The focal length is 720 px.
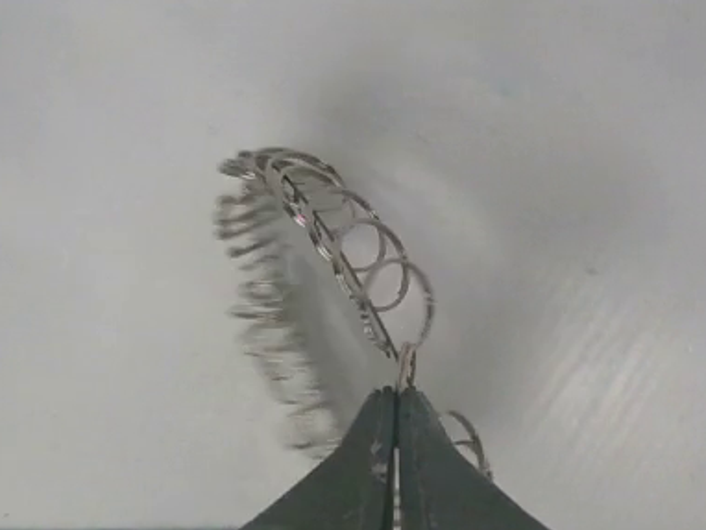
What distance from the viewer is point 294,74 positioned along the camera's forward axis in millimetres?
293

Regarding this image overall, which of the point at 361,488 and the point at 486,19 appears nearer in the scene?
the point at 361,488

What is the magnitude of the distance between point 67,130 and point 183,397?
4.76 inches

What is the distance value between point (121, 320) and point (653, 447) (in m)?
0.222

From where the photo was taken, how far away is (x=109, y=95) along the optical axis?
1.009 ft

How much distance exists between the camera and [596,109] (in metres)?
0.273

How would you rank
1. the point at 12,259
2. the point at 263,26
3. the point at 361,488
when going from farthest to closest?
the point at 12,259
the point at 263,26
the point at 361,488

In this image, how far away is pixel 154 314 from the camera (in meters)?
0.305

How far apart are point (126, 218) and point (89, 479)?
0.371ft

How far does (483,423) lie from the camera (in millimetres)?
281

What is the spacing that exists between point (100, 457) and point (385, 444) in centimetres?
23.6

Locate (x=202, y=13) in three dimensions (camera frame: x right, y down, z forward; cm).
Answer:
(-5.9, -10.0, 30.0)

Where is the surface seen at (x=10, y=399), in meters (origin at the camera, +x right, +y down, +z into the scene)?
(-0.148, 0.059, 0.317)

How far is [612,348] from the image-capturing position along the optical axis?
0.272 metres

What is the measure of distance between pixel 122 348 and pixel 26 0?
0.148m

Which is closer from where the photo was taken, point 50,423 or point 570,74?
point 570,74

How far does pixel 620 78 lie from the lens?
0.889 feet

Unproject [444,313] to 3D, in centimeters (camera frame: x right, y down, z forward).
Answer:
(3.6, 1.9, 28.3)

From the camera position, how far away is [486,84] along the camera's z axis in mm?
280

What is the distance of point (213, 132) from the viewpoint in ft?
0.983

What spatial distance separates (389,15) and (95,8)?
121 mm

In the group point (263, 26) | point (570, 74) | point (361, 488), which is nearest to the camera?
point (361, 488)

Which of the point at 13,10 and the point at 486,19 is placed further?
the point at 13,10
